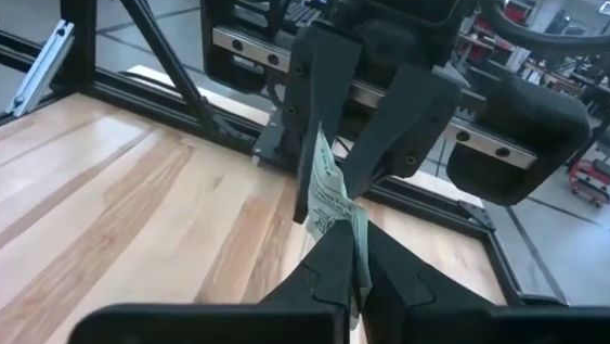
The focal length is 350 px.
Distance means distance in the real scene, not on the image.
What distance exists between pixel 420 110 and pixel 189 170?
40.9cm

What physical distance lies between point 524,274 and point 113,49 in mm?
3118

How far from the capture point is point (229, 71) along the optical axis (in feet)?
0.670

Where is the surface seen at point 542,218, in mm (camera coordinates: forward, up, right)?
(2784, -381, 1943)

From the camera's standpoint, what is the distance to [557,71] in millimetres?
3930

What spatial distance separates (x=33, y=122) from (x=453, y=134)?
53.2cm

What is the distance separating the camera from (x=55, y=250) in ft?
1.116

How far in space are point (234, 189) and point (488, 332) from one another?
47.7 centimetres

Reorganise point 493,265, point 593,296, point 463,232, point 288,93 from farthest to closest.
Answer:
point 593,296, point 463,232, point 493,265, point 288,93

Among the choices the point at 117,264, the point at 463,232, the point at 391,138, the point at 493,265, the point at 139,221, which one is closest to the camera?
the point at 391,138

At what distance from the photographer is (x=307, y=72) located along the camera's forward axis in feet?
0.528

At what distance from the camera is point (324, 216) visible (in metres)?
0.114

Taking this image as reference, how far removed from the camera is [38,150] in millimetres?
437

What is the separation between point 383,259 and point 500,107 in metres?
0.124

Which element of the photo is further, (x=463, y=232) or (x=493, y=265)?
(x=463, y=232)

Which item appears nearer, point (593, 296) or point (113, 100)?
point (113, 100)

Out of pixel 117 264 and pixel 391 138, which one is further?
pixel 117 264

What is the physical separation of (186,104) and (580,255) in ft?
9.848

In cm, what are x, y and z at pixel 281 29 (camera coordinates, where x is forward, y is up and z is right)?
(18.4, 7.4, -1.2)

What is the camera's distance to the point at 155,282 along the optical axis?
345 mm

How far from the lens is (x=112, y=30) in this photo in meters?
2.760

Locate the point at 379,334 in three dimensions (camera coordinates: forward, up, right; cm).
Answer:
(7.4, -3.5, 1.6)

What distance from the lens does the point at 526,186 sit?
17.0cm
